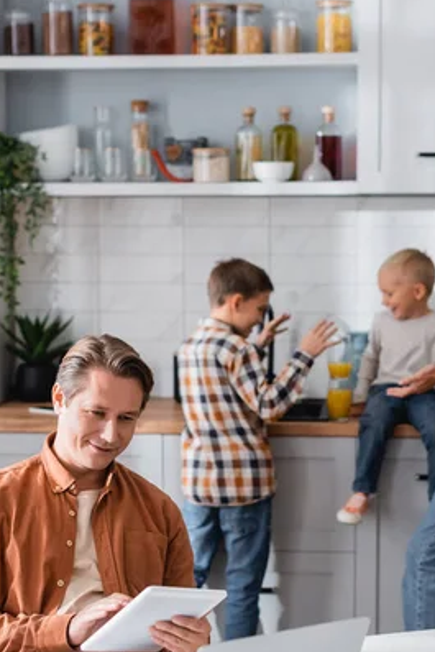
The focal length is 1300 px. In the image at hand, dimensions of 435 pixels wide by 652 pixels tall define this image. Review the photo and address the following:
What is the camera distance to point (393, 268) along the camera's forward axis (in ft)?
13.3

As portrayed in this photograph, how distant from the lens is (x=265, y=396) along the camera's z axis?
365cm

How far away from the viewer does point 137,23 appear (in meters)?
4.27

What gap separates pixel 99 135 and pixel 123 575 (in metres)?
2.42

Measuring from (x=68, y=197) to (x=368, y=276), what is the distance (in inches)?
41.9

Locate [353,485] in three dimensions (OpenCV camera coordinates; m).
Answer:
(0.40, 0.47, 3.84)

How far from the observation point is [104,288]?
4.52m

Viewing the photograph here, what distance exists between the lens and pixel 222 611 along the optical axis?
3.99 meters

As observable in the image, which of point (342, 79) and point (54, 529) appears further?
point (342, 79)

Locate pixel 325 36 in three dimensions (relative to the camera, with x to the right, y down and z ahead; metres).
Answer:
(0.35, -0.93, 4.21)

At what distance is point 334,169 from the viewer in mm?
4283

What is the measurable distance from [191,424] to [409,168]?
106 centimetres

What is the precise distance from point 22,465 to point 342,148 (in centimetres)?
236

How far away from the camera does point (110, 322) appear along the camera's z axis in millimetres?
4530

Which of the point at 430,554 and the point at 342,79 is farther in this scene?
the point at 342,79

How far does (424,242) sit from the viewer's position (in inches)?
172

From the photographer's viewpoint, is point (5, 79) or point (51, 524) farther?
point (5, 79)

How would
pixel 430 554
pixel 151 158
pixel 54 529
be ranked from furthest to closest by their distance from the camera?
pixel 151 158, pixel 430 554, pixel 54 529

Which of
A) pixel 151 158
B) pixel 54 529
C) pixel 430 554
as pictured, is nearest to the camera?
pixel 54 529

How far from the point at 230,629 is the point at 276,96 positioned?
1.79 metres

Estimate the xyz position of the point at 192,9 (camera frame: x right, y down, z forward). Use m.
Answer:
(-0.08, -1.03, 4.27)

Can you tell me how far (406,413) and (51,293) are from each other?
4.48 ft

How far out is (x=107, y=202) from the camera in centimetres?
449
